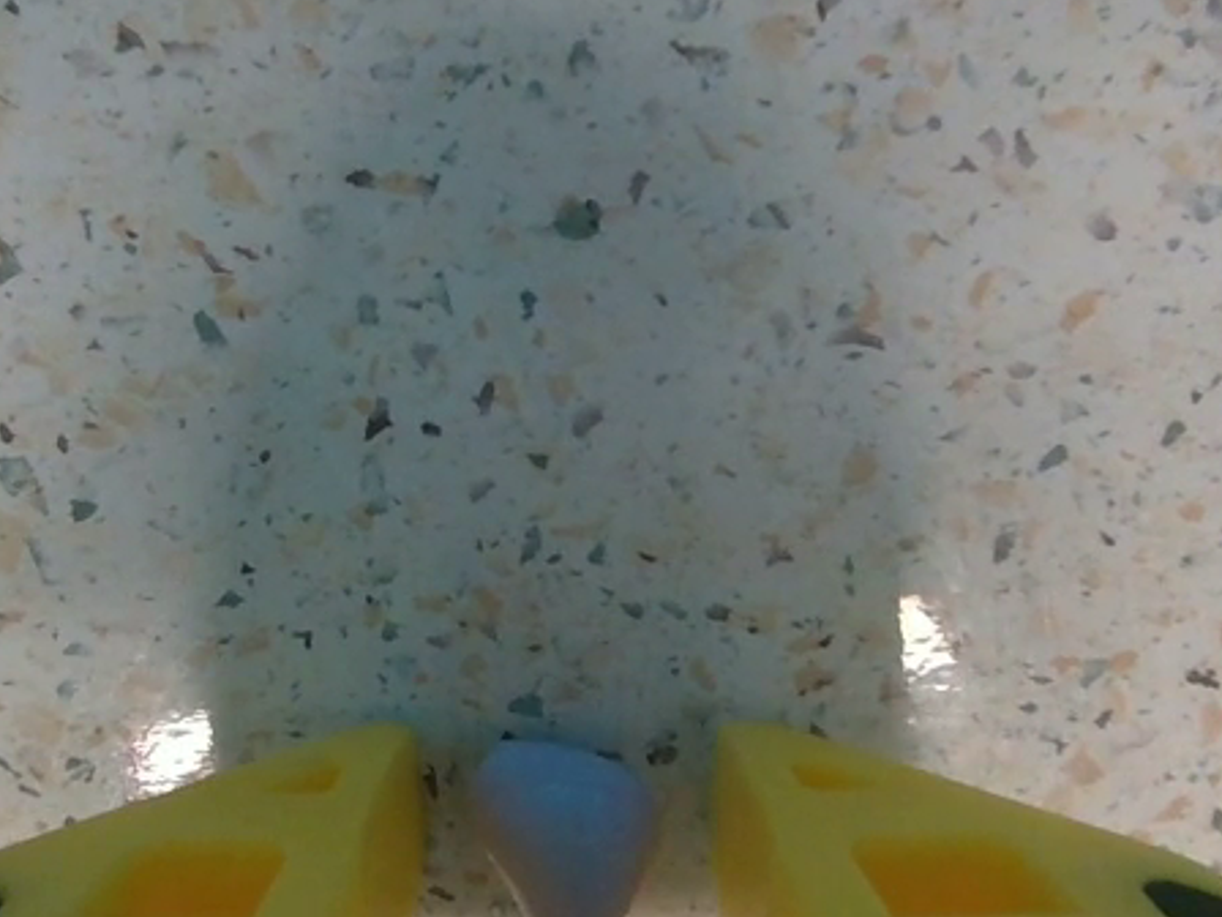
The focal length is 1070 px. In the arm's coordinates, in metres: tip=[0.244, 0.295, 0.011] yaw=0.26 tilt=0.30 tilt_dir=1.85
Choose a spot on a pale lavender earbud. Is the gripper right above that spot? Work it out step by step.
Pale lavender earbud: pixel (565, 831)
Where the gripper would land: (562, 778)
Offset right in the picture ≈ 0.000 m
Offset up in the picture ≈ 0.000 m
Picture right, in the arm's axes = (cos(yaw), sin(yaw)) = (cos(0.26), sin(0.26)) = (0.966, 0.257)
Picture up, in the arm's axes = (-sin(yaw), cos(yaw)) = (-0.257, 0.966)
Move = offset right × picture right + offset up × picture up = 0.000 × (0.966, 0.257) + 0.000 × (-0.257, 0.966) = (0.000, 0.000) m
Goal = tip + move = (0.244, 0.295) + (0.000, 0.000) = (0.244, 0.295) m
Distance to move = √(0.000² + 0.000²) = 0.000 m
Lined up (within 0.02 m)? 0.000 < 0.02, so yes
